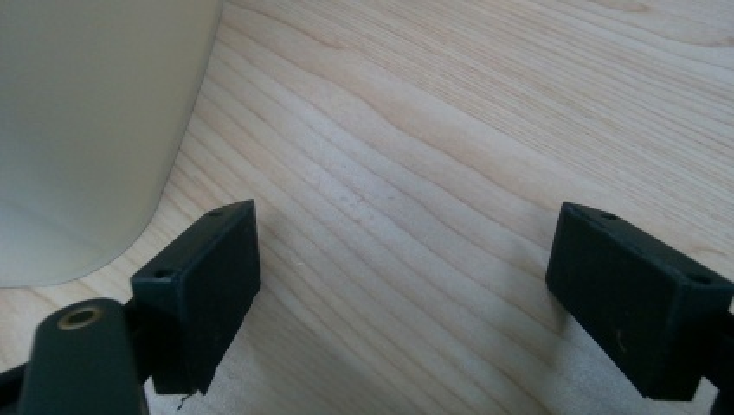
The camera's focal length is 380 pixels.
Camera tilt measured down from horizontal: 63 deg
